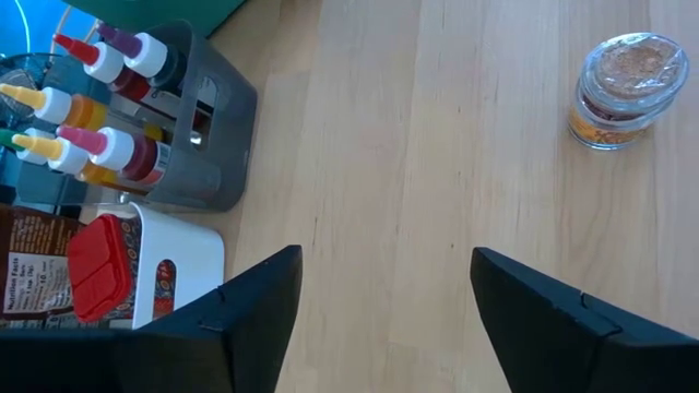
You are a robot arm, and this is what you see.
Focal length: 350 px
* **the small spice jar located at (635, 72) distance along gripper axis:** 7.0 cm
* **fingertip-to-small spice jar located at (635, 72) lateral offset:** right 11.5 cm
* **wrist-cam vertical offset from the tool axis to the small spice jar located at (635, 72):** up 5.6 cm
